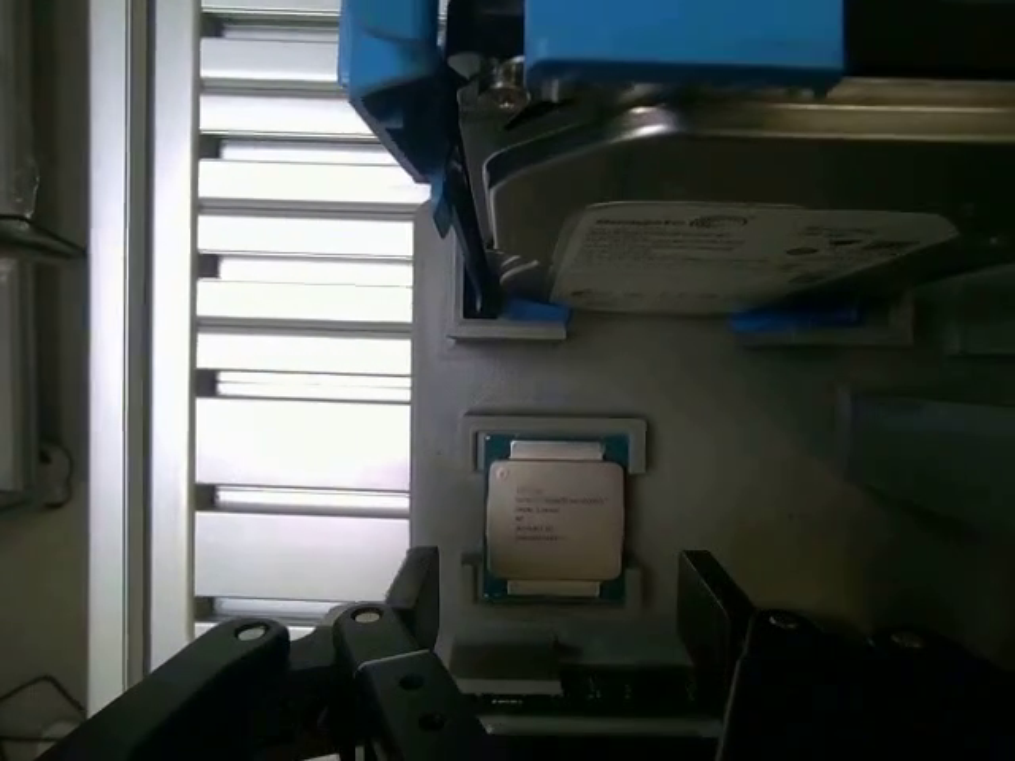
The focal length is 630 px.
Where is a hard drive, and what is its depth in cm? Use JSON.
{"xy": [714, 238], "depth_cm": 10.1}
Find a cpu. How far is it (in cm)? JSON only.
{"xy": [554, 517], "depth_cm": 19.3}
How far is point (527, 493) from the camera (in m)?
0.193
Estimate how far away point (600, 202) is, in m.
0.083
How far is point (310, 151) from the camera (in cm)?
21.0
